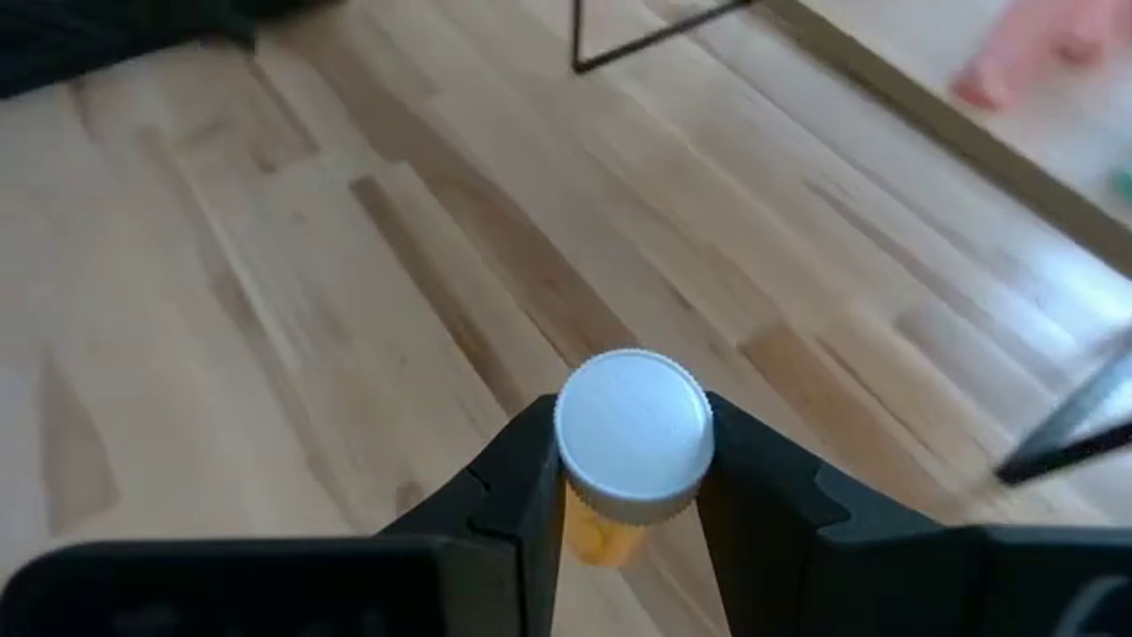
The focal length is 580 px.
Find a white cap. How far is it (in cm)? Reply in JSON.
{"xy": [632, 427], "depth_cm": 9.1}
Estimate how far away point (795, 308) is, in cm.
35.8
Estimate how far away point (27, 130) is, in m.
0.413
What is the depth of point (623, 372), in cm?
9.6
